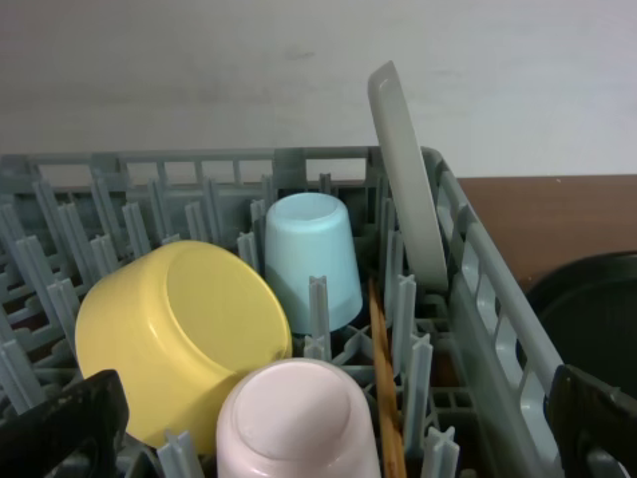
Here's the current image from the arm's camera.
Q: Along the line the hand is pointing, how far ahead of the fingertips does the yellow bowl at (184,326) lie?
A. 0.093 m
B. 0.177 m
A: A
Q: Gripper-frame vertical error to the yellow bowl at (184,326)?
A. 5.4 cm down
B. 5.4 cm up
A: A
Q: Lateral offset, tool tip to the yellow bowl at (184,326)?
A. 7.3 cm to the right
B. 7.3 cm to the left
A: B
